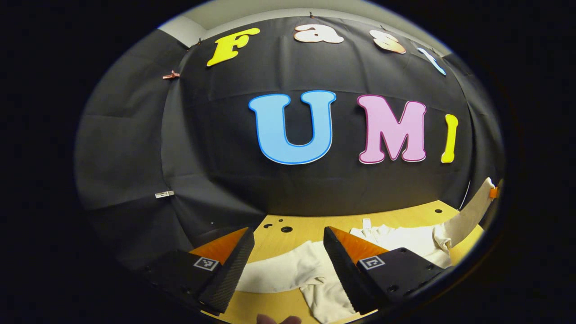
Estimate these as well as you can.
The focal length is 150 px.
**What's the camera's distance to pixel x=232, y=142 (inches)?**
That's 22.9 in.

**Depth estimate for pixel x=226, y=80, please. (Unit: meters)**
0.493 m, roughly.

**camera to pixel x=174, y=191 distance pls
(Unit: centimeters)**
It's roughly 51.6 cm from the lens.

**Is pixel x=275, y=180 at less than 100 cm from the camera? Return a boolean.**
true

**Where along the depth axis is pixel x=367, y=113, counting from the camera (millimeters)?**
Roughly 466 mm from the viewpoint.

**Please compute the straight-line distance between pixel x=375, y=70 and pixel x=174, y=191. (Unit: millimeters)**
Around 1109 mm.

